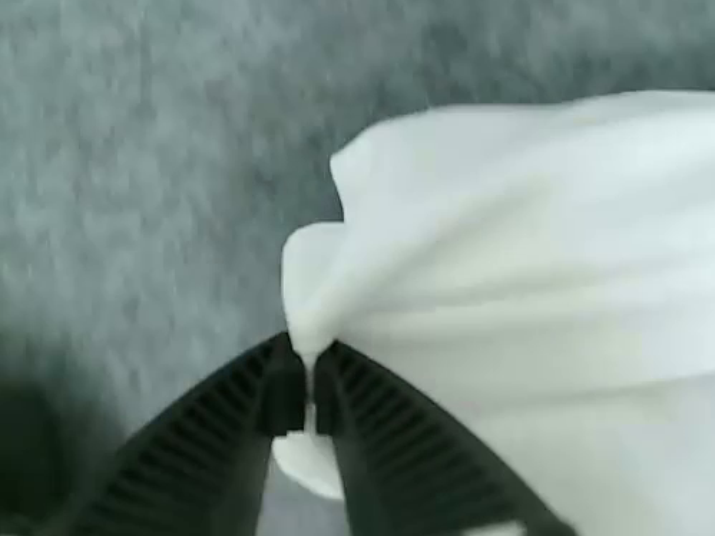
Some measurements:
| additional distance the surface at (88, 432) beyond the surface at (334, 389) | 54 millimeters |
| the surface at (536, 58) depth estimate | 156 millimeters |
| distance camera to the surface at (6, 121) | 170 millimeters |
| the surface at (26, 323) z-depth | 171 millimeters |
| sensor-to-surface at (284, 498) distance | 165 millimeters |
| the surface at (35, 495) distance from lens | 151 millimeters |
